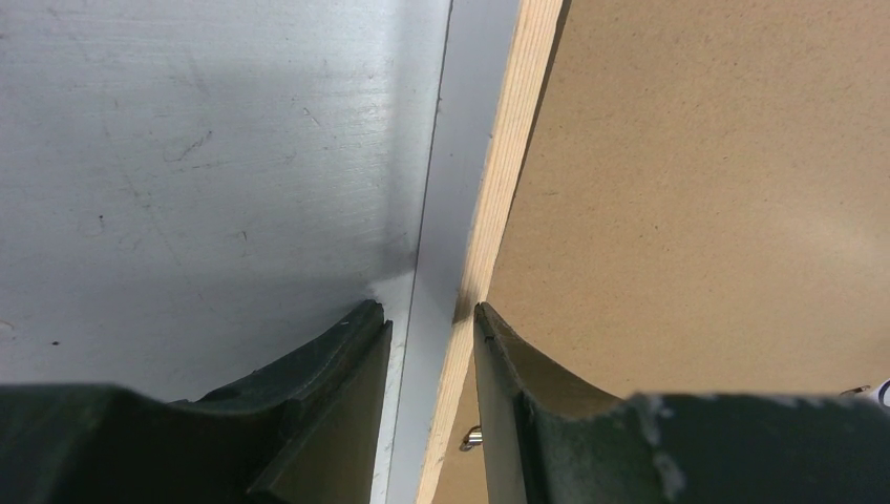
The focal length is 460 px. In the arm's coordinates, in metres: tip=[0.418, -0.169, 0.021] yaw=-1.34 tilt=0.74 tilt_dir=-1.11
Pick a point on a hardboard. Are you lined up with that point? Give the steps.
Hardboard: pixel (694, 267)
Going straight down, the gripper lands at: (413, 296)
Offset right in the picture ≈ 0.142 m
Offset up in the picture ≈ -0.042 m, after correcting for the viewing angle (in raw pixels, the point is above the landing spot)
Picture right, in the arm's axes = (cos(yaw), sin(yaw)) = (cos(-1.34), sin(-1.34)) = (0.229, -0.973)
Picture up, in the arm's axes = (-sin(yaw), cos(yaw)) = (0.973, 0.229)
Move = offset right × picture right + offset up × picture up = 0.142 × (0.229, -0.973) + (-0.042) × (0.973, 0.229) = (-0.008, -0.148) m
Goal = tip + move = (0.418, -0.169) + (-0.008, -0.148) = (0.410, -0.317) m
Distance to move = √((-0.008)² + (-0.148)²) = 0.148 m
Lined up (within 0.02 m)? 0.148 ≥ 0.02, so no
